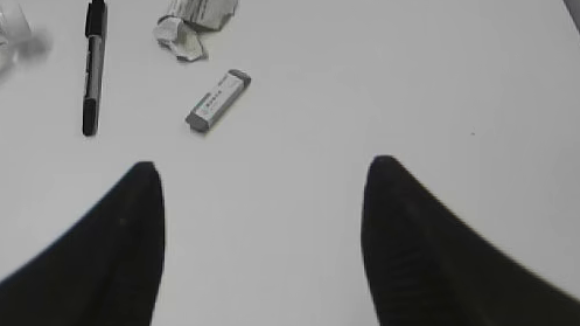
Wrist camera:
distance camera the pen seen at (x=97, y=9)
Answer in inches. Reply in plain English.

The camera is 18.6 inches from the pen seen at (x=97, y=9).

Quick one: lateral offset from the jaws to the pen seen at (x=97, y=9)? Answer in inches. Reply in plain English.

I'd say 5.2 inches to the left.

